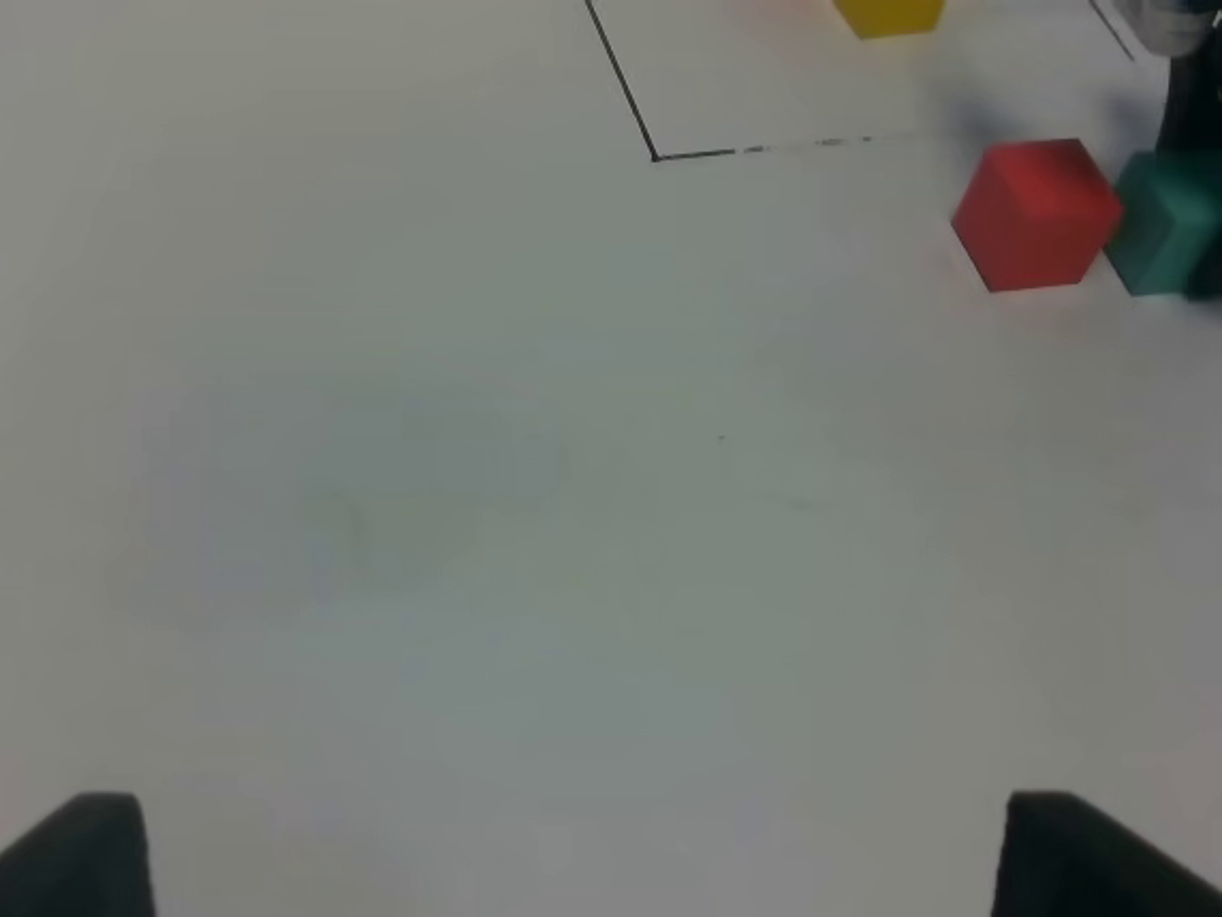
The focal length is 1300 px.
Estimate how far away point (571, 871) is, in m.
0.34
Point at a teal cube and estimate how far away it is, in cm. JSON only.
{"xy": [1167, 191], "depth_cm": 45.9}
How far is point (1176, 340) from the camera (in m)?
0.47
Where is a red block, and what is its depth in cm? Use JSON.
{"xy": [1039, 212], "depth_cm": 45.5}
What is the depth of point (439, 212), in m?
0.48
